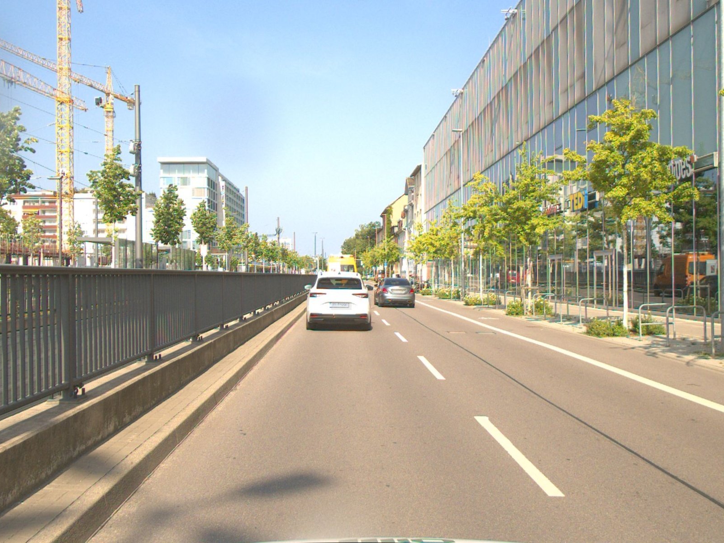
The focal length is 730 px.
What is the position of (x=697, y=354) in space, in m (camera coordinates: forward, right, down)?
(14.60, 6.70, 1.57)

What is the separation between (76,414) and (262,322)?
40.6 ft

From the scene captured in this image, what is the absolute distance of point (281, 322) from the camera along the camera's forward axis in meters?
20.7

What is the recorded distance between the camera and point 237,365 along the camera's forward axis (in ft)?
36.6

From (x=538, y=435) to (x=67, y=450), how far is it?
4393mm

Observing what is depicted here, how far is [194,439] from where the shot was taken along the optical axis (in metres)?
6.85

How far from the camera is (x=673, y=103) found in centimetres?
2477

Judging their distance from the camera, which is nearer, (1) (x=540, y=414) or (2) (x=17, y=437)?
(2) (x=17, y=437)

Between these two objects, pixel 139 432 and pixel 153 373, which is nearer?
pixel 139 432

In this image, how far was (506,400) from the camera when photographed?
30.4 feet

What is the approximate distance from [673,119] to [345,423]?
2132 cm

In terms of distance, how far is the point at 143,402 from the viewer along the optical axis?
22.9 ft

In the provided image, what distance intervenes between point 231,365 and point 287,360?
6.66 feet

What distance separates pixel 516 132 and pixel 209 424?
41.6m

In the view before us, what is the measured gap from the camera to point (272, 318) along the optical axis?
66.5ft

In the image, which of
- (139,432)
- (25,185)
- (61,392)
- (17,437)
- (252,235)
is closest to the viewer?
(17,437)

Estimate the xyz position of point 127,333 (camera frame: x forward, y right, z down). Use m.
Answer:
(7.19, -2.31, 0.58)

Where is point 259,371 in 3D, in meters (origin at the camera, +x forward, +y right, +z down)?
(11.68, -1.64, 1.52)

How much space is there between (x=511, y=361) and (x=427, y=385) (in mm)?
3655

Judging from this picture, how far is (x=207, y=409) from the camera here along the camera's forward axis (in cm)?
788

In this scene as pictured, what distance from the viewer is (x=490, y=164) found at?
54585mm

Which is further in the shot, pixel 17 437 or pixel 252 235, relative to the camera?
pixel 252 235

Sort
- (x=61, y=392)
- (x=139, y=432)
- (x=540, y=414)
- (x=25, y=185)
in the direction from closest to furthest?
(x=61, y=392) → (x=139, y=432) → (x=540, y=414) → (x=25, y=185)
